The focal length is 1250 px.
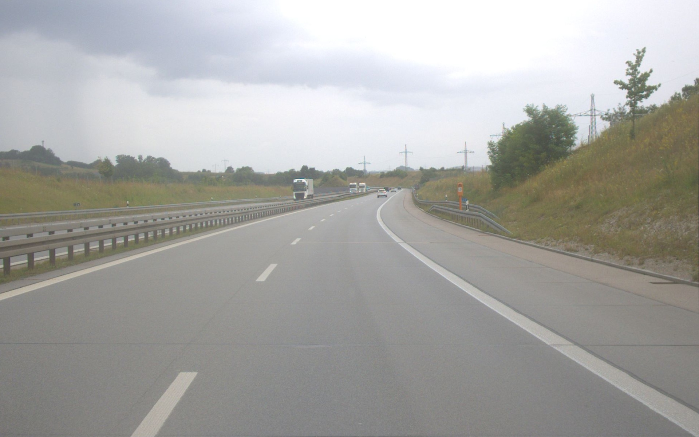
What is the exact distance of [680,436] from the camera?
8.04 m

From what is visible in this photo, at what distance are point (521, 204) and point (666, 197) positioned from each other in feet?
118

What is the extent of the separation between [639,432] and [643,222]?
92.2 feet

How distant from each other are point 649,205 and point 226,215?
27065 mm

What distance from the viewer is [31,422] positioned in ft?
27.4

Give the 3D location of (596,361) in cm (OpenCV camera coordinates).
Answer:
(234, 138, 1172)

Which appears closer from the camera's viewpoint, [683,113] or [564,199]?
[564,199]

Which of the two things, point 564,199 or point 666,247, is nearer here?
point 666,247

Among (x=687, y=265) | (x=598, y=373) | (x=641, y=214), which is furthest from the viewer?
(x=641, y=214)

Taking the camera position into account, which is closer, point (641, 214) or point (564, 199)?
point (641, 214)

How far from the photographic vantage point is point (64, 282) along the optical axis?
2161 cm

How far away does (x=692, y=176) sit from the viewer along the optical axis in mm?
37727

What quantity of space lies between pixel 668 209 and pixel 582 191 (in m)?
21.9

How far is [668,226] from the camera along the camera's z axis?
32859 millimetres

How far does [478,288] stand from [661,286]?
343cm

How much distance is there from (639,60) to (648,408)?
186 feet

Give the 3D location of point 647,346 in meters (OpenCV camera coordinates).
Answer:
(3.11, 1.37, 12.92)

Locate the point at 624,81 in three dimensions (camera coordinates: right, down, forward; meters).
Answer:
(14.24, -6.78, 64.10)

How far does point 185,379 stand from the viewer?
33.8 feet

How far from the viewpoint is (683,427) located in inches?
331

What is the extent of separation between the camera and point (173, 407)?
356 inches

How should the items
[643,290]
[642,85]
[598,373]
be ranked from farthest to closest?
[642,85]
[643,290]
[598,373]

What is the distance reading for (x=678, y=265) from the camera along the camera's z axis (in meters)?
25.7
